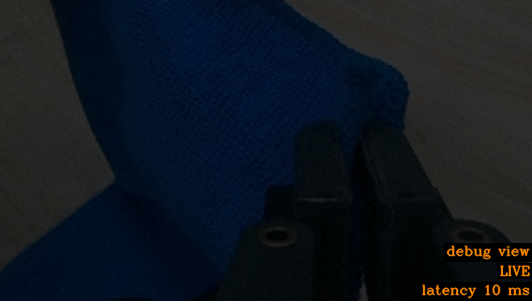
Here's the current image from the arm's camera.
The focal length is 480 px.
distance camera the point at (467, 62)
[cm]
27.2
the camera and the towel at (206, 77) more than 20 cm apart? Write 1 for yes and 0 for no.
0
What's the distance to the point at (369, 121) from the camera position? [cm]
9.9
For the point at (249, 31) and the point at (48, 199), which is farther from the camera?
point at (48, 199)
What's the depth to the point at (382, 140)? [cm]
9.2
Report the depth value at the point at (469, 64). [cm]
27.0
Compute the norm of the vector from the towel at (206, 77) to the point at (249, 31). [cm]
1.5
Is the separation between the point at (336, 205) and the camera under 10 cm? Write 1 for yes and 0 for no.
1
